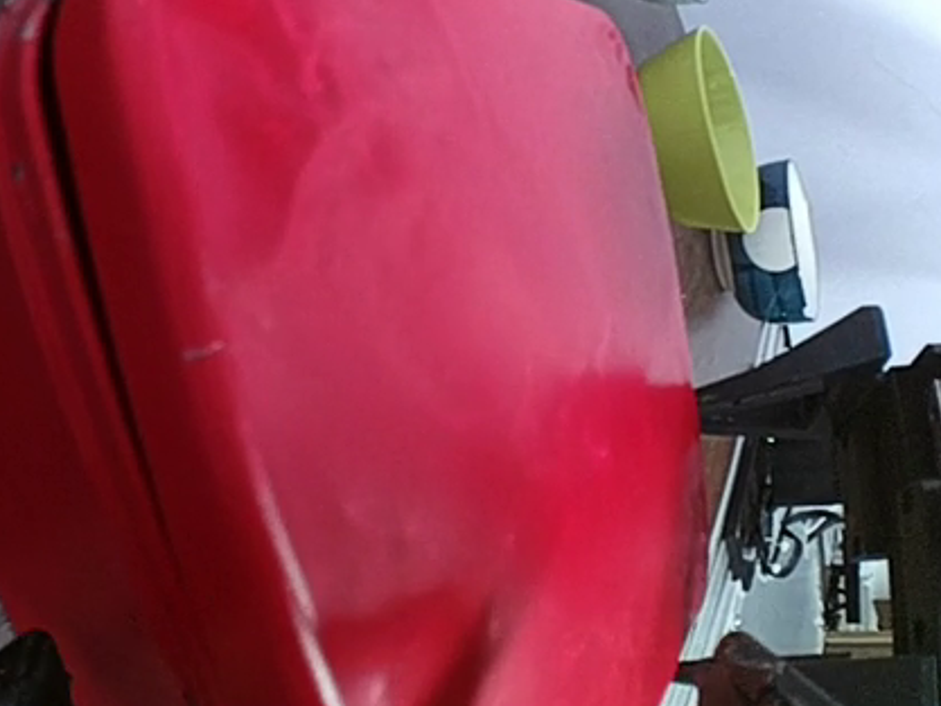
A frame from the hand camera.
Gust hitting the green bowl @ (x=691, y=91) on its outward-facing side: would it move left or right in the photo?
Left
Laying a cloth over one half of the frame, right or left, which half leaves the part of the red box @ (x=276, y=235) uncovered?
Right
